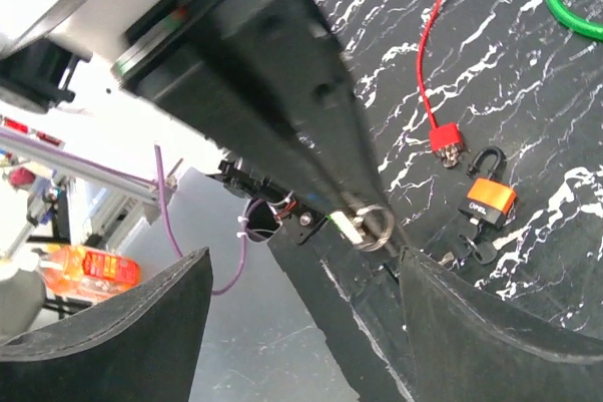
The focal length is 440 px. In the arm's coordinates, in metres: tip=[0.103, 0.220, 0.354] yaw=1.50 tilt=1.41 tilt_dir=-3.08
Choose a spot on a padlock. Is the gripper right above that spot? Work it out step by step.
Padlock: at (491, 197)
Spot straight below the gripper: (536, 360)
Offset right in the image ≈ -0.001 m
Offset up in the image ≈ 0.156 m
Image right, in the arm's axes = (cos(yaw), sin(yaw)) = (cos(1.50), sin(1.50)) = (0.071, 0.997)
Image up, in the arm's axes = (-sin(yaw), cos(yaw)) = (-0.997, 0.071)
Move = offset right × image right + offset up × image up = -0.001 × (0.071, 0.997) + 0.156 × (-0.997, 0.071) = (-0.156, 0.010) m
Target = tip + move = (0.103, 0.220) + (-0.156, 0.010) = (-0.053, 0.230) m
Length of the move = √((-0.156)² + 0.010²) = 0.156 m
Lined up (within 0.02 m)? 0.156 ≥ 0.02, so no
